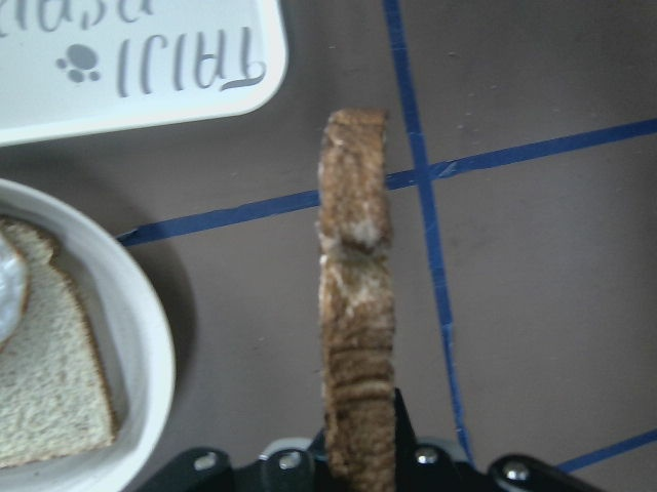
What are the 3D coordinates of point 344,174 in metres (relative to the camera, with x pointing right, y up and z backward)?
(0.002, 0.015, -0.101)

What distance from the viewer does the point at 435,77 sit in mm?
292

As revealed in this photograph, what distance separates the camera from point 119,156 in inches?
10.20

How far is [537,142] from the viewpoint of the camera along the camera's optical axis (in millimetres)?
314

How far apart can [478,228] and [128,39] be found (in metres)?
0.235

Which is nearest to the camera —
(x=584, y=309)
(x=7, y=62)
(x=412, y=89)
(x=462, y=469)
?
(x=462, y=469)

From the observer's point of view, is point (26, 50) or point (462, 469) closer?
point (462, 469)

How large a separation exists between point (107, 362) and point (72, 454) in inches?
2.09

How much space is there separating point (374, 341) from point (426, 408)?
25.0cm

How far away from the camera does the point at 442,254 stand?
31.0cm

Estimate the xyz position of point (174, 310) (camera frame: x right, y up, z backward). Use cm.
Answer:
(-9.4, -3.9, -27.8)

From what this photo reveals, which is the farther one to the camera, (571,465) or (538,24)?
(571,465)

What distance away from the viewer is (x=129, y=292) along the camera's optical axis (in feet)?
0.841

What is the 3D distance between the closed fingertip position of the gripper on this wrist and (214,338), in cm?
15.1

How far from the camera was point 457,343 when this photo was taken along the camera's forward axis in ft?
1.056

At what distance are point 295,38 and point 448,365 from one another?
230mm

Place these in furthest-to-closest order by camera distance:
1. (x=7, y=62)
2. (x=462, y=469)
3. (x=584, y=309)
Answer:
(x=584, y=309) > (x=7, y=62) > (x=462, y=469)

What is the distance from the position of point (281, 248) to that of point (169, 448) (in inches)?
5.54

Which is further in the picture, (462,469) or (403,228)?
(403,228)

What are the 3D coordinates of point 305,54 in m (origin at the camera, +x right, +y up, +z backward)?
(-0.017, 0.108, -0.273)

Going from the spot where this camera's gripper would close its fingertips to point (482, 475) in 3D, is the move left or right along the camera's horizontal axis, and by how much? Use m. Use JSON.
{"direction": "right", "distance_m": 0.024}

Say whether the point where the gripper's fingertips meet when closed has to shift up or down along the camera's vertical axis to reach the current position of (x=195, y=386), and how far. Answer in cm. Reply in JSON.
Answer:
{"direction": "down", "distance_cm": 2.8}

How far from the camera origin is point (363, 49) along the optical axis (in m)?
0.280

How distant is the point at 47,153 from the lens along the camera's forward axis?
251mm

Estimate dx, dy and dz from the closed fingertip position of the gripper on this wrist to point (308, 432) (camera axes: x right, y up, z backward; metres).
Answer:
(-0.028, -0.063, -0.147)

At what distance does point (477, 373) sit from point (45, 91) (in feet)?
1.026

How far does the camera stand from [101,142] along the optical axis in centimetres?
25.6
